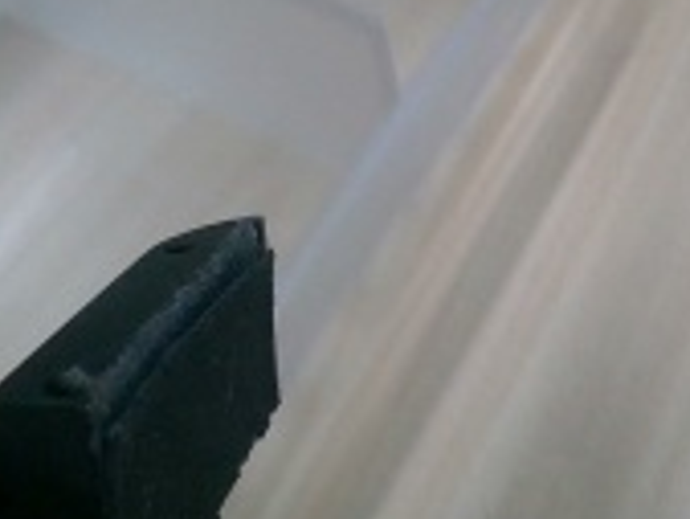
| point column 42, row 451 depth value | 2.8 inches. |
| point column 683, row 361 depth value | 7.3 inches. |
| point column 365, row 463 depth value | 7.3 inches. |
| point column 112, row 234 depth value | 8.6 inches. |
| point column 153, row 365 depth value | 3.0 inches. |
